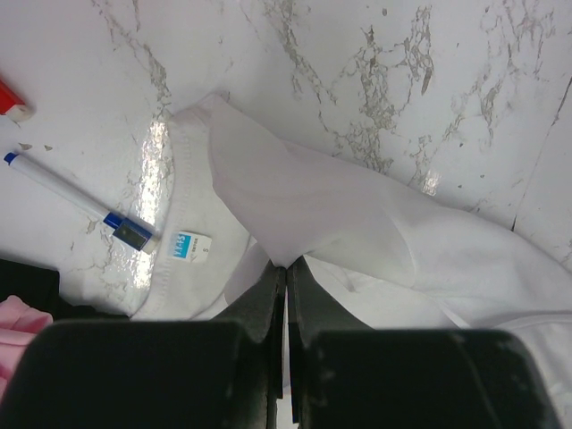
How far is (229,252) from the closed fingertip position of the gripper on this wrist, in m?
0.14

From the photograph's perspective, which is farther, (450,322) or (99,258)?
(450,322)

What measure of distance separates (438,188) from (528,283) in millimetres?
147

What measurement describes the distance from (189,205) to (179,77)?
0.299 feet

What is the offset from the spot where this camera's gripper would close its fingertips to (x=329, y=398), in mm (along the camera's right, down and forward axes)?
(5, -2, -117)

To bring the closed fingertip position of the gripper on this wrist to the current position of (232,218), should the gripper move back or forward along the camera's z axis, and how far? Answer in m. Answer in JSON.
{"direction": "forward", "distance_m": 0.128}

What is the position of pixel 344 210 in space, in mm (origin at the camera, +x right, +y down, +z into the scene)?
(41, -4, 271)

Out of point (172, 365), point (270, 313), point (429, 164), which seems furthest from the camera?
point (429, 164)

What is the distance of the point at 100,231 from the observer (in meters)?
0.26

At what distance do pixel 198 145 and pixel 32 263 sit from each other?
15.1 centimetres

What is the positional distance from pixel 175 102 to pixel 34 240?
14.4 cm

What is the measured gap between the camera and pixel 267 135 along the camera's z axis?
258mm

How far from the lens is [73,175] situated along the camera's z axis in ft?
0.80

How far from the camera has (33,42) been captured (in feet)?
0.71

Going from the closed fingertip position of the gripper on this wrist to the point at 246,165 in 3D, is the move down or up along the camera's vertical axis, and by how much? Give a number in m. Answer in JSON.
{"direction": "up", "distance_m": 0.055}

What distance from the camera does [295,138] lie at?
0.27 m

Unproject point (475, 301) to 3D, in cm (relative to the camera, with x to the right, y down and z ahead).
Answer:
(18.1, 8.4, 34.0)

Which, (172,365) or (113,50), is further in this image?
(113,50)

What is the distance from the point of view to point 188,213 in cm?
26.9

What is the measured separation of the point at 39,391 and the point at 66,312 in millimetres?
280

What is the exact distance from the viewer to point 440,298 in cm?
33.4

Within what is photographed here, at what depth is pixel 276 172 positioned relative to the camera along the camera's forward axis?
25.7 centimetres

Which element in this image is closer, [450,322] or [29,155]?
[29,155]

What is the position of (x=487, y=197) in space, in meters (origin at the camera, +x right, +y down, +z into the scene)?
(0.180, -0.017, 0.319)

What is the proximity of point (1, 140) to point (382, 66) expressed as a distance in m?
0.27

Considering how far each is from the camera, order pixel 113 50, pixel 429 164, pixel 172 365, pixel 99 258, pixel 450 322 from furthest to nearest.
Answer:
pixel 450 322
pixel 429 164
pixel 99 258
pixel 113 50
pixel 172 365

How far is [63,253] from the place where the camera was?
0.848 feet
